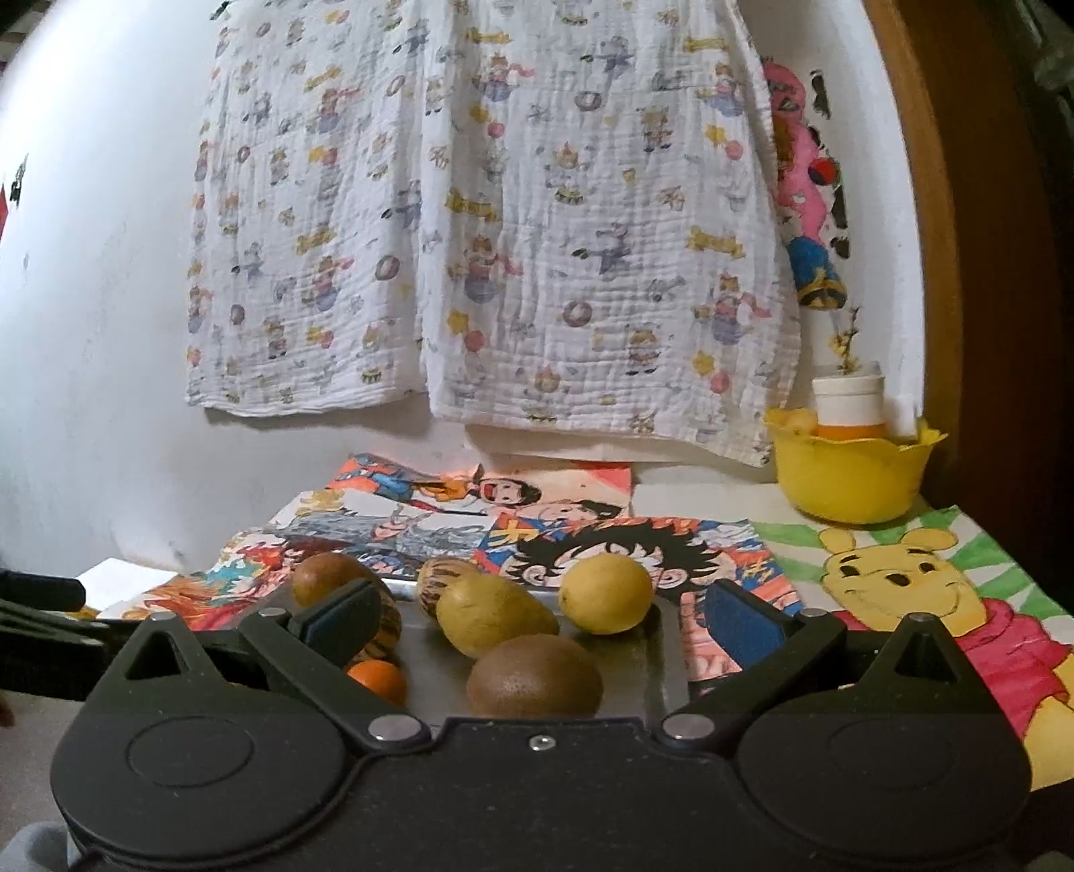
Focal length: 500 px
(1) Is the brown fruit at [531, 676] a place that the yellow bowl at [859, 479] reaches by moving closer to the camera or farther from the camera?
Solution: closer
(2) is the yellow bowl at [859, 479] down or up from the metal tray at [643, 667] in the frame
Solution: up
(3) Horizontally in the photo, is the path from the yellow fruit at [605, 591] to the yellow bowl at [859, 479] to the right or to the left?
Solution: right
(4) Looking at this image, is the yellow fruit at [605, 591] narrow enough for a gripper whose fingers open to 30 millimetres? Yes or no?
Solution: No.
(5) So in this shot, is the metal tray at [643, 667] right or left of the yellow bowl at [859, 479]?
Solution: left
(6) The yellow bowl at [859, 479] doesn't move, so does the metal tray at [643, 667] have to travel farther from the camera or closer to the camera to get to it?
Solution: farther
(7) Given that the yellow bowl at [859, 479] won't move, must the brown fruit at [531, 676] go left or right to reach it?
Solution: right
